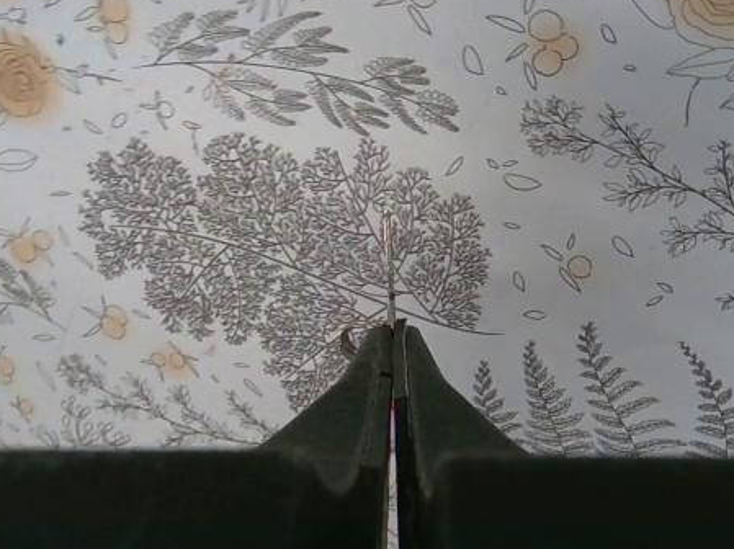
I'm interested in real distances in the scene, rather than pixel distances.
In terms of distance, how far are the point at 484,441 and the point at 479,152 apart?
127mm

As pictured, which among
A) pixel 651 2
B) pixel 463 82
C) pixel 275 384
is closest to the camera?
pixel 651 2

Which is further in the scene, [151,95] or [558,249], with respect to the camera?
[151,95]

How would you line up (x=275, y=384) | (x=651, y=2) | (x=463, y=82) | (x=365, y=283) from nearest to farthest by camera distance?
(x=651, y=2), (x=463, y=82), (x=365, y=283), (x=275, y=384)

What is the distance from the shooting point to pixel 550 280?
200 mm

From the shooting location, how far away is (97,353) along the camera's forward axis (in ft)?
0.885

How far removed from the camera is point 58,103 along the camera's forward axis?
236mm

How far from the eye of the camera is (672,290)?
7.43 inches

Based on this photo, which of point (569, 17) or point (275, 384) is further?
point (275, 384)

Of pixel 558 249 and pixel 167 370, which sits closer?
pixel 558 249

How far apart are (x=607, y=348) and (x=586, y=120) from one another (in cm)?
7.2

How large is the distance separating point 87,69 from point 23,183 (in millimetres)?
57

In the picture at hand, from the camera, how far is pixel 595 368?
204 millimetres

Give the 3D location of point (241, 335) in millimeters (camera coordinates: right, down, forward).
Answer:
(-47, 23, 244)

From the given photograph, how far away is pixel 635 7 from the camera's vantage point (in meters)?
0.167

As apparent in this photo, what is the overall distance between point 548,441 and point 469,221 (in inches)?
3.22

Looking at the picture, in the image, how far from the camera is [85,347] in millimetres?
270

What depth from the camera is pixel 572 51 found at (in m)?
0.176

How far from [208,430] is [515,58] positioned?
0.185 metres

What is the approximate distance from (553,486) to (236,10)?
201mm

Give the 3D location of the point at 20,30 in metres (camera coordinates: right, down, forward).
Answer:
(-0.123, -0.087, 0.230)

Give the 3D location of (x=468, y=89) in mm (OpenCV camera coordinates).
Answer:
(30, -55, 188)

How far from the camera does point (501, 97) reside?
18.6 cm
